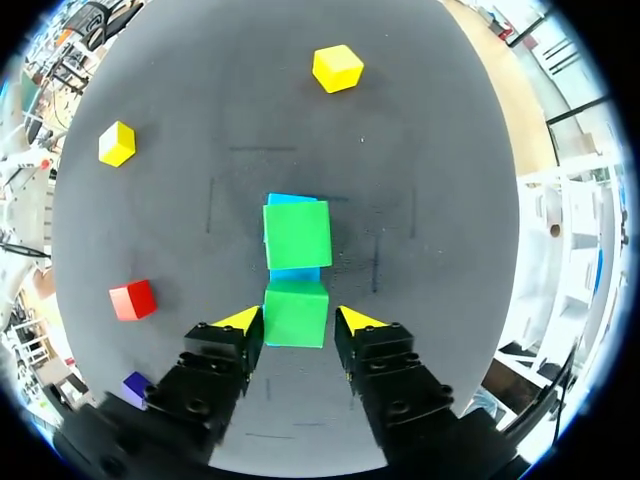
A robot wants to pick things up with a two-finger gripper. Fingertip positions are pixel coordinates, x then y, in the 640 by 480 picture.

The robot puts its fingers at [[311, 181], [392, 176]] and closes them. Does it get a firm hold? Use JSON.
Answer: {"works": false, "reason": "slips"}

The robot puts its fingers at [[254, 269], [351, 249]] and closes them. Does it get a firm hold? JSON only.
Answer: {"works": true}

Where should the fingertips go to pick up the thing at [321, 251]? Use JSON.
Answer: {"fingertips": [[255, 237], [344, 232]]}

